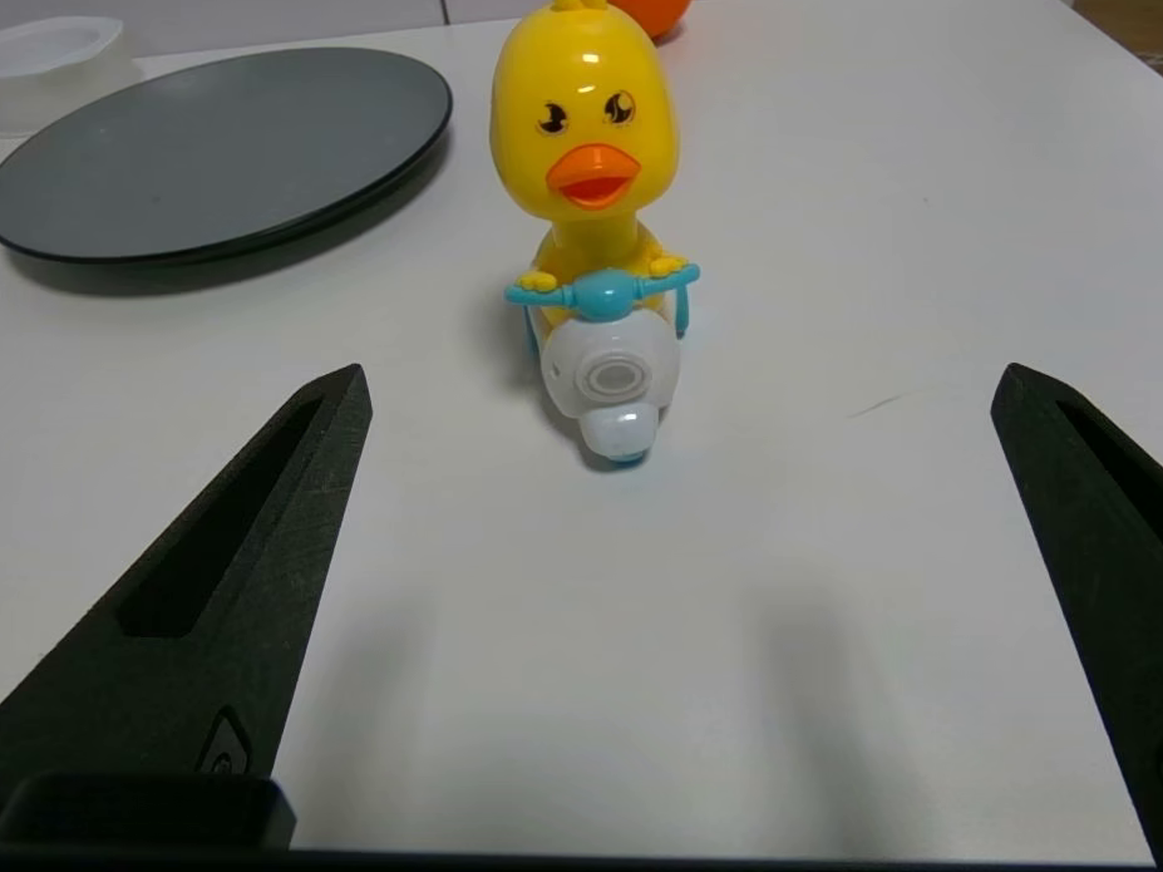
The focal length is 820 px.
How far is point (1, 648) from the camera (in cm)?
20.9
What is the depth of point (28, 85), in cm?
48.8
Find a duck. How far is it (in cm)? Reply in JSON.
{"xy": [582, 108], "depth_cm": 19.3}
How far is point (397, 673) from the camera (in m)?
0.195
